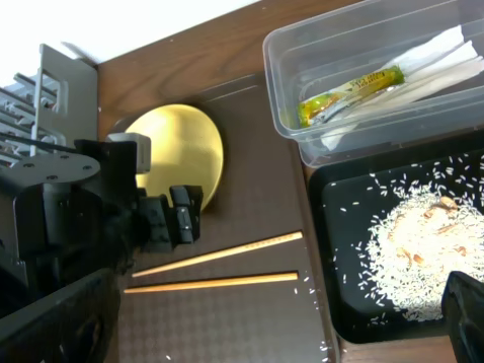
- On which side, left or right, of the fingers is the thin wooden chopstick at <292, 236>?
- Right
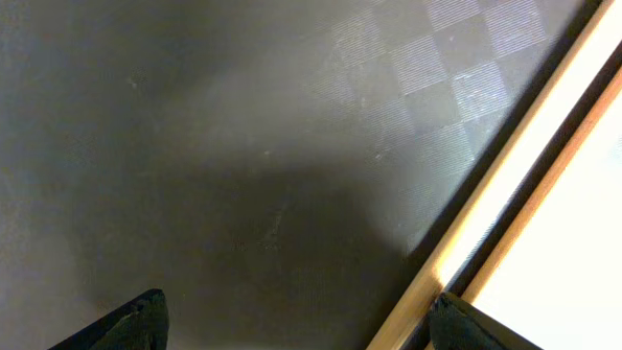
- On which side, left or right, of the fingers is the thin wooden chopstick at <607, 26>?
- Right
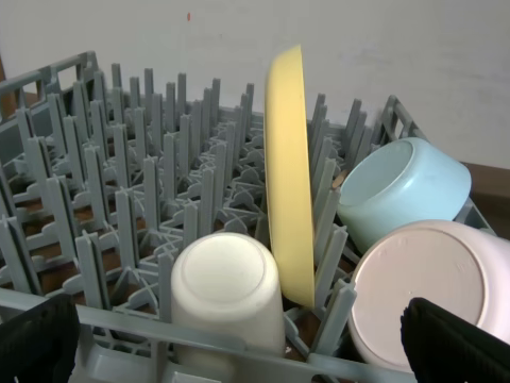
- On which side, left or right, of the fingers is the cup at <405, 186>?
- Right
